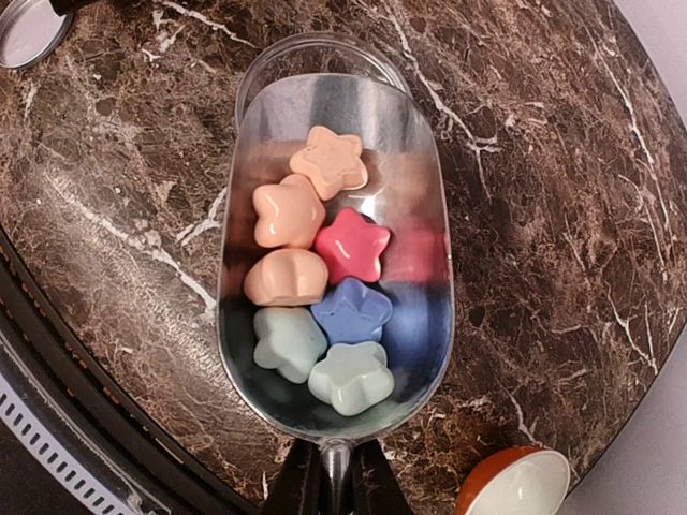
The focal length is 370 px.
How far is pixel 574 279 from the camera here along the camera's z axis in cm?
29.8

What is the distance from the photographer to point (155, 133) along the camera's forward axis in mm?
230

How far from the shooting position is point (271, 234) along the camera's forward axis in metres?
0.10

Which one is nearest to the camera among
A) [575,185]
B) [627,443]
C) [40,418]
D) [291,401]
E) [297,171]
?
[291,401]

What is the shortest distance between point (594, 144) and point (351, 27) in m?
0.27

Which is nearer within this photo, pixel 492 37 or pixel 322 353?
pixel 322 353

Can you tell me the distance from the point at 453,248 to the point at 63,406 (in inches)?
13.13

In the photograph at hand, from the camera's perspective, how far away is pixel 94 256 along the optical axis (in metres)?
0.23

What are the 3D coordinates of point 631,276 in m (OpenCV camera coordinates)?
(0.332, 0.020, 0.315)

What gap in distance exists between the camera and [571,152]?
11.54 inches

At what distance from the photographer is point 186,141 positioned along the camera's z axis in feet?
0.77

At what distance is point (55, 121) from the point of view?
8.41 inches

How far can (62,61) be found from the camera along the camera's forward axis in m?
0.21

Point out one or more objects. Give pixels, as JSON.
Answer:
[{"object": "clear scoop", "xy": [421, 333]}]

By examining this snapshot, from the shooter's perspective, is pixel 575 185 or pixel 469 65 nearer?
pixel 469 65

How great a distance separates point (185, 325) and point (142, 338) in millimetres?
35

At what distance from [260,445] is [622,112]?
19.67 inches

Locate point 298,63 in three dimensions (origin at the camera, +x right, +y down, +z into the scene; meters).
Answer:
(-0.024, -0.138, 0.236)
